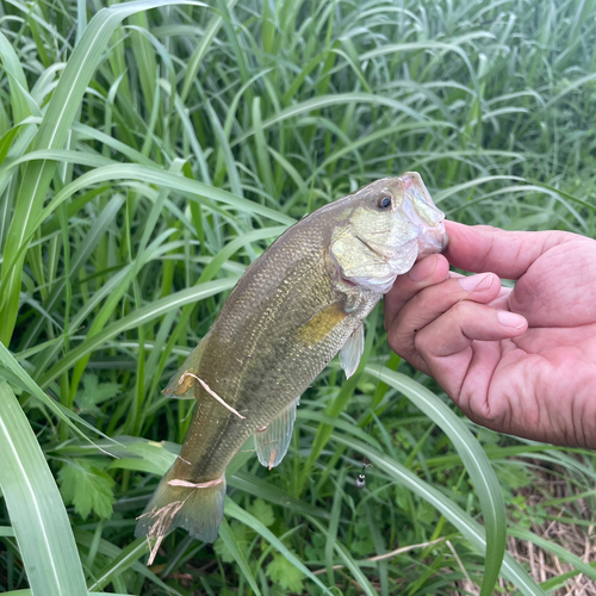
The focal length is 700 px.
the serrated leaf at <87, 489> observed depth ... 51.3 cm
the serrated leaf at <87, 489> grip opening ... 5.0 cm
